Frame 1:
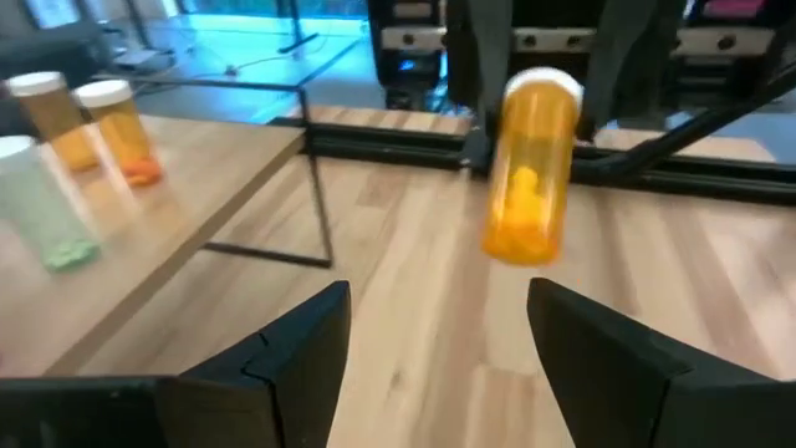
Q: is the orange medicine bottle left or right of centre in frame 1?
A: right
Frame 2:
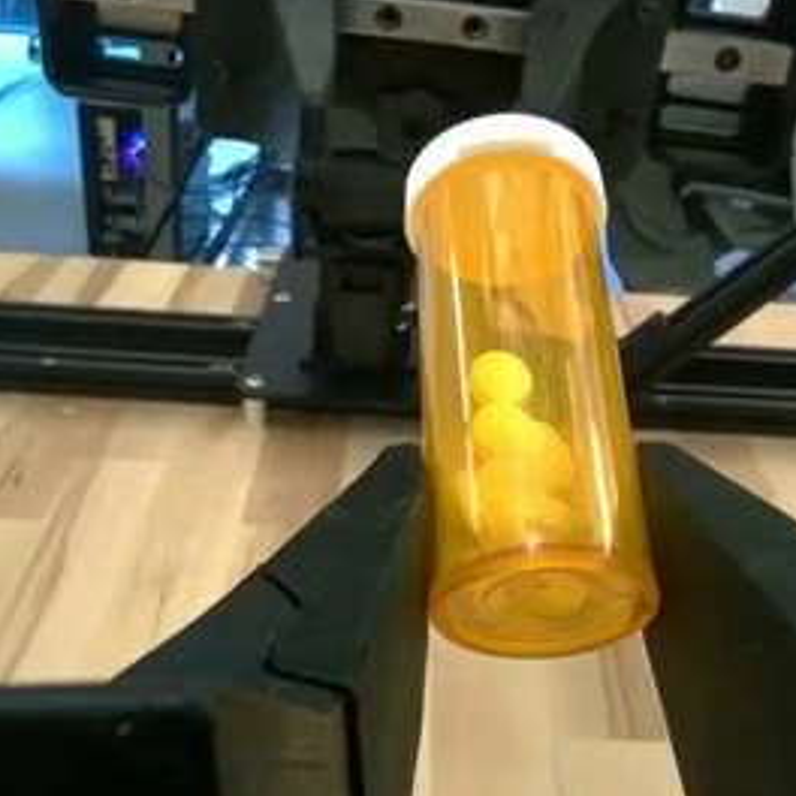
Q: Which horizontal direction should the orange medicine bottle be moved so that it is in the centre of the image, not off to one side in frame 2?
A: left
